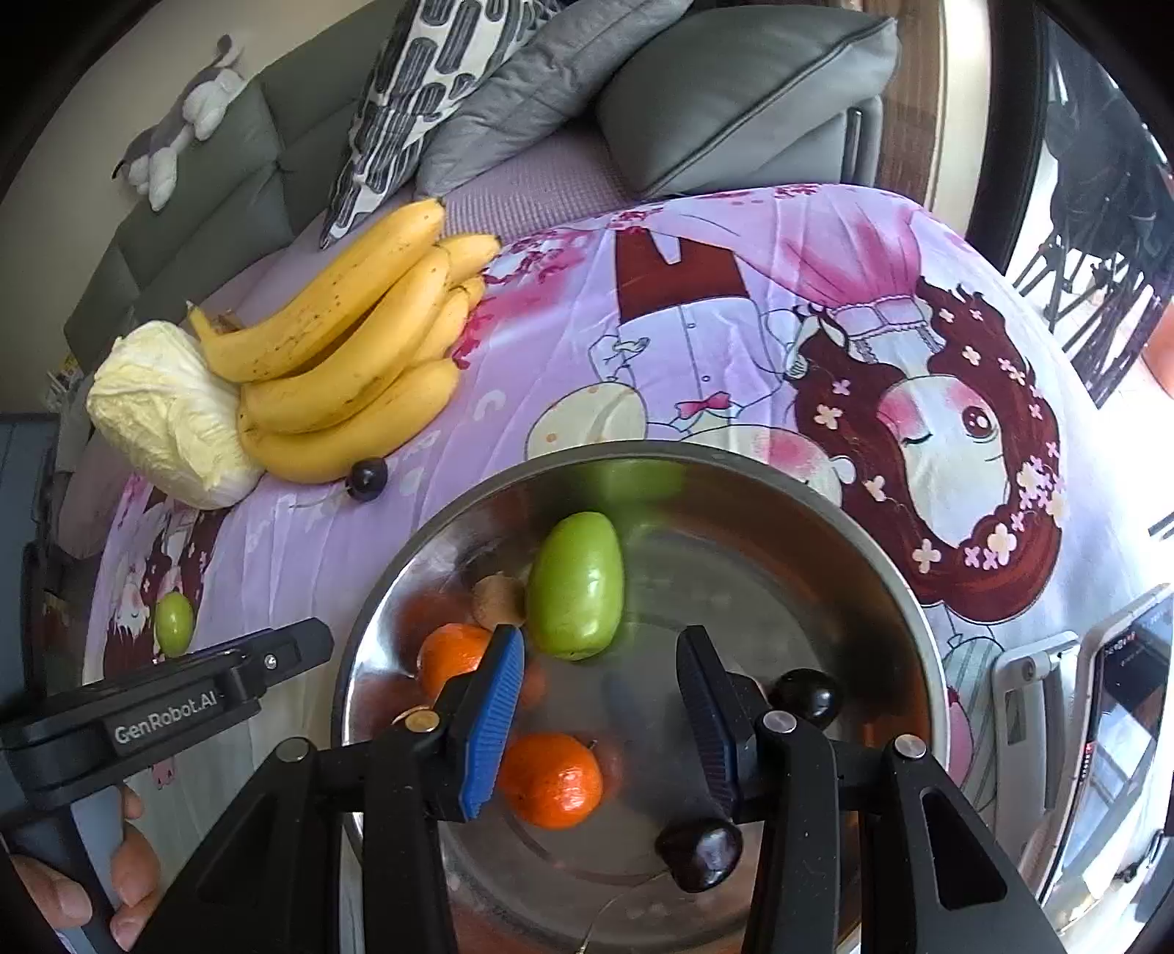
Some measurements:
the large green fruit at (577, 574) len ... 5.3 centimetres
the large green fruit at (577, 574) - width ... 3.4 centimetres
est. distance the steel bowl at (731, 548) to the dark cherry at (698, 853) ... 11.3 centimetres
